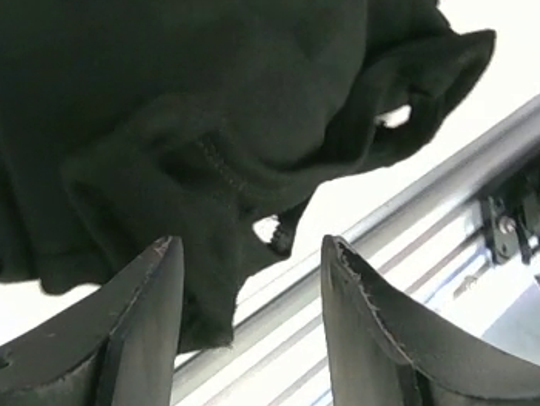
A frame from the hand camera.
In camera coordinates, pixel x=135, y=306 has a depth of 10 centimetres.
The camera is separated from pixel x=111, y=145 by 18 centimetres.
Comparing pixel x=110, y=186 and pixel x=6, y=178, the smaller distance from the camera belongs to pixel x=110, y=186.
The vector from pixel x=110, y=186 to pixel x=264, y=226 has a length of 12 centimetres.
Pixel x=264, y=226 appears at a camera distance of 29 centimetres.
The depth of pixel x=374, y=45 is 30 centimetres.
